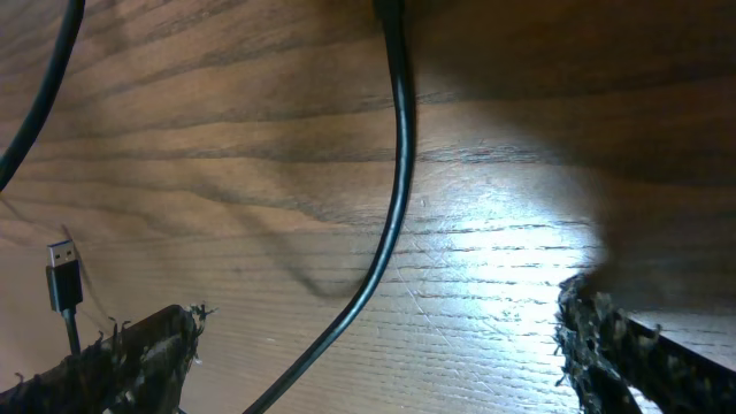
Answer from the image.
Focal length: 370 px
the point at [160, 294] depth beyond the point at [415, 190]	3.5 inches
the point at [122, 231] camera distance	7.2 inches
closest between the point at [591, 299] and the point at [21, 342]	The point at [591, 299]
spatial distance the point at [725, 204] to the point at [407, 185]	2.6 inches
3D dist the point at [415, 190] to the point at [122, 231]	6.1 inches
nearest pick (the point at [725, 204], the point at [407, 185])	The point at [725, 204]
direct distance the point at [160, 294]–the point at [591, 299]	7.5 inches
